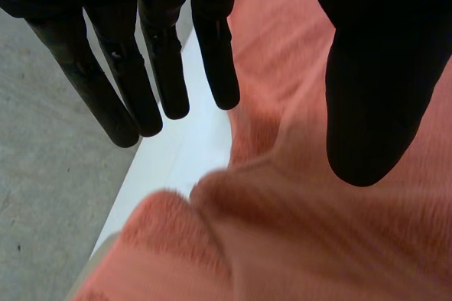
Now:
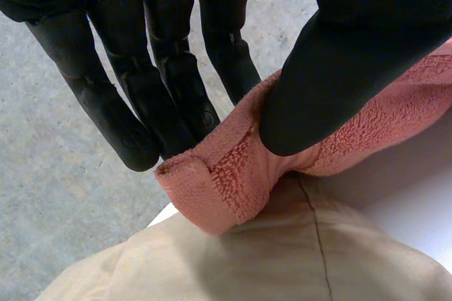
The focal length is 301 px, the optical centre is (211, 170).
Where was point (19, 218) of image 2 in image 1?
out of view
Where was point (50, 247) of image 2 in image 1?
out of view
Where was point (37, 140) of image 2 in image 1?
out of view
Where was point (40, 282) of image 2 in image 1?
out of view
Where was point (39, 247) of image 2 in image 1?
out of view
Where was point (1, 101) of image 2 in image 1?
out of view
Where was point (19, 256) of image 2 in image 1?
out of view
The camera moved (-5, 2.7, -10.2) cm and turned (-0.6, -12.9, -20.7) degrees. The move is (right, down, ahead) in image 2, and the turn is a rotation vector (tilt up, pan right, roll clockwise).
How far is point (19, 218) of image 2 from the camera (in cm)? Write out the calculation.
Same point in image 1: out of view, so can't triangulate
Estimated depth ~ 52.5 cm
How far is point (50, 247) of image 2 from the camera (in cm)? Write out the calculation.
Same point in image 1: out of view, so can't triangulate
Estimated depth ~ 55.4 cm
